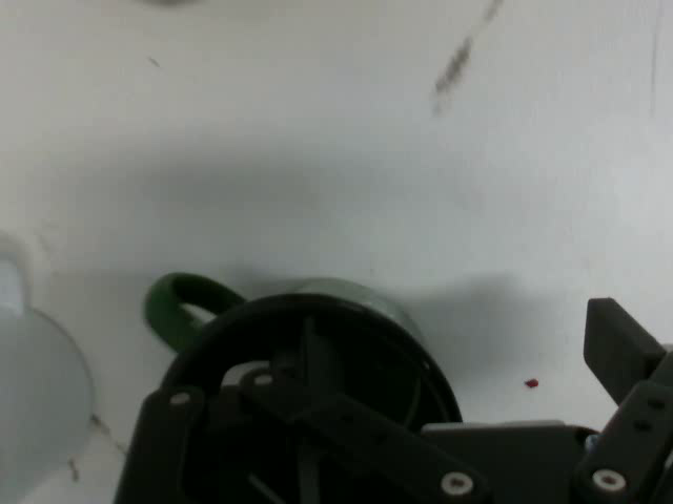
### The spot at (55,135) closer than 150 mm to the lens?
no

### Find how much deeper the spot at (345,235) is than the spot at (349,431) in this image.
140 mm

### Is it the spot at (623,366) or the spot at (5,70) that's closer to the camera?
the spot at (623,366)

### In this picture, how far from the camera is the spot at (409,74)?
243 mm

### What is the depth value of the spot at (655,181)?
239 mm

